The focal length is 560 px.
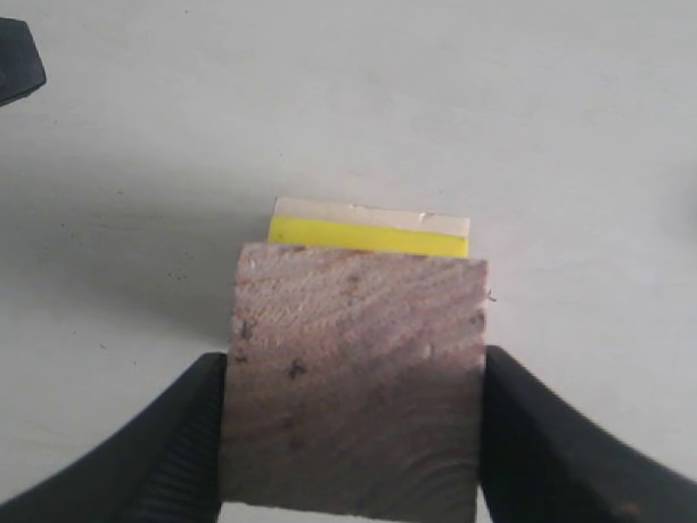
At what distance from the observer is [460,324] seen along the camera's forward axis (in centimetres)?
10.3

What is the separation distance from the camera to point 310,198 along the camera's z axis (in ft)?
1.005

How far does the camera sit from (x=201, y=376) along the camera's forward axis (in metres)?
0.101

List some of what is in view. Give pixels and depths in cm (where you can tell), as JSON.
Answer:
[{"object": "medium cube", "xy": [357, 382], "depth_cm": 10.2}, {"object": "yellow cube", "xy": [368, 236]}]

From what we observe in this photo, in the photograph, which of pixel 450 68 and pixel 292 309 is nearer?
pixel 292 309

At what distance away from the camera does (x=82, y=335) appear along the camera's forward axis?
0.311 metres

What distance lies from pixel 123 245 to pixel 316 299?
237 mm

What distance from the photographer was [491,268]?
302 millimetres

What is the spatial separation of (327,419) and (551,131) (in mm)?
259

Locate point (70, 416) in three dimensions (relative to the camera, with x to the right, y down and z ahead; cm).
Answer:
(-15.1, 8.4, 31.0)

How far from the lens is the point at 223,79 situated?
309mm

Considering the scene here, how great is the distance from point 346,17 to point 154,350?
0.211 metres

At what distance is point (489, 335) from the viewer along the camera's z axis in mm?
302

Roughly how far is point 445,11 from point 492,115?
0.063 meters

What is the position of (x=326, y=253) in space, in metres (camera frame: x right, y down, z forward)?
(-0.004, -0.002, 0.105)

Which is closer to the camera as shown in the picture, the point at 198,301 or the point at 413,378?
the point at 413,378

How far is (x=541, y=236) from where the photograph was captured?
0.989 ft
